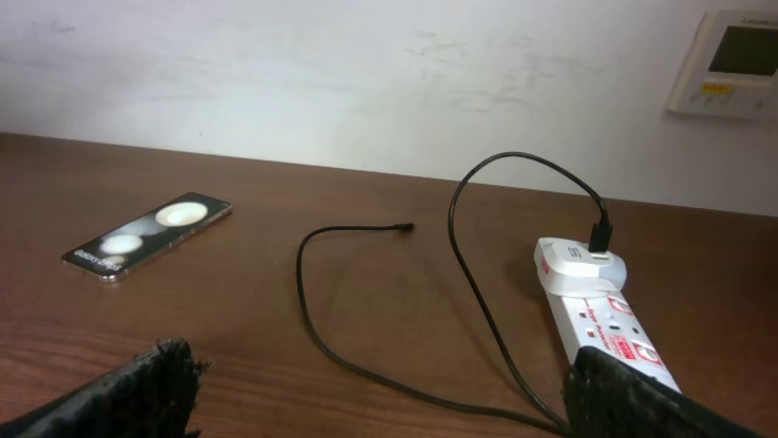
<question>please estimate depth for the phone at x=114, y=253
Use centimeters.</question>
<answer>Approx. 39.4 centimetres</answer>
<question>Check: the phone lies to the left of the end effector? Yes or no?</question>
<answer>Yes</answer>
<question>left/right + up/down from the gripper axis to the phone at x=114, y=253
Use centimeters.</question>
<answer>27.4 centimetres left / 12.5 centimetres down</answer>
